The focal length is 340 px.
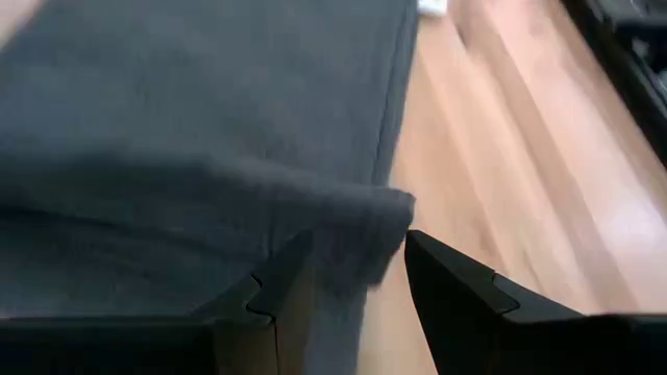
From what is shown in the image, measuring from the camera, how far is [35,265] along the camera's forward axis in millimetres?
149

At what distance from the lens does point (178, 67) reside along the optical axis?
0.661 ft

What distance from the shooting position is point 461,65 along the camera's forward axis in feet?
0.90

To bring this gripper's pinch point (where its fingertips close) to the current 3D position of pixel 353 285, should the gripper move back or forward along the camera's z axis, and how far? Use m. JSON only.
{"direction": "forward", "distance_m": 0.065}

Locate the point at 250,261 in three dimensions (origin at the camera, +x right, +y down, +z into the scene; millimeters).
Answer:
(-42, 37, 170)

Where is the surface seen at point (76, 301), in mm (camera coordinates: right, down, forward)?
(-113, 50, 147)

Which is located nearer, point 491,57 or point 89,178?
point 89,178

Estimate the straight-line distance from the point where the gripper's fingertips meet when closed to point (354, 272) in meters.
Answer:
0.07

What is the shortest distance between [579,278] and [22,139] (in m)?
0.33

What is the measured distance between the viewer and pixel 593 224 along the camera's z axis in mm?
238

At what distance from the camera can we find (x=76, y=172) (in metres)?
0.16

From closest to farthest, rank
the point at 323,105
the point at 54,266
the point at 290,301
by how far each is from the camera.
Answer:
the point at 290,301 < the point at 54,266 < the point at 323,105

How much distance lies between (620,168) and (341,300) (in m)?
0.26

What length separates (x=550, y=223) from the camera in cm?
23.0

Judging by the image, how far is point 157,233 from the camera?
0.539 feet

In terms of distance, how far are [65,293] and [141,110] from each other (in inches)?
3.84

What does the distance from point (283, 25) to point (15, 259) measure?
19.8 cm

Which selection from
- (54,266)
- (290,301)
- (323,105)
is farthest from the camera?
(323,105)

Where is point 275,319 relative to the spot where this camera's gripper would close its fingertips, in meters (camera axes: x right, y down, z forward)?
(-0.020, 0.003, -0.053)

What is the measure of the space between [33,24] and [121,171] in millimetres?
120

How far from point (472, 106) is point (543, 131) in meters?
0.06

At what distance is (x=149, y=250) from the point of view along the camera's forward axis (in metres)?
0.16

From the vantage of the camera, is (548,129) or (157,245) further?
(548,129)

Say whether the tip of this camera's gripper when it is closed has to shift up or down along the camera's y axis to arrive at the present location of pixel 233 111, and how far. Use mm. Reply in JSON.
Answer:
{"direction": "up", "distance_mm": 63}

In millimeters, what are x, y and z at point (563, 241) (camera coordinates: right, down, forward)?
(155, 35, 226)

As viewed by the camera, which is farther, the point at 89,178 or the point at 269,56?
the point at 269,56

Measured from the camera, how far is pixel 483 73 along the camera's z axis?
27.6cm
